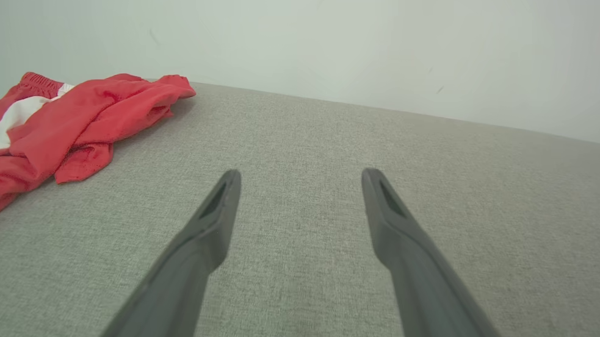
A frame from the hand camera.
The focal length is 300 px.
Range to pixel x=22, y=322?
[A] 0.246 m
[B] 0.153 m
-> [B] 0.153 m
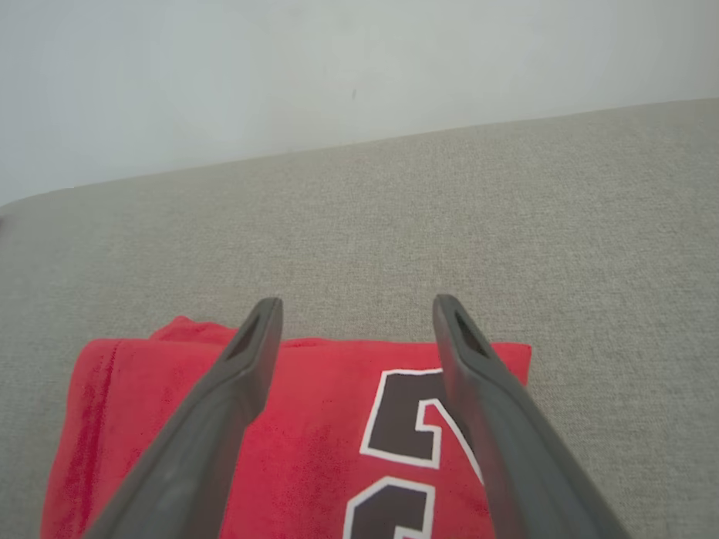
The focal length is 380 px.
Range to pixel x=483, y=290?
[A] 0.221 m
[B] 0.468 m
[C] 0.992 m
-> [A] 0.221 m
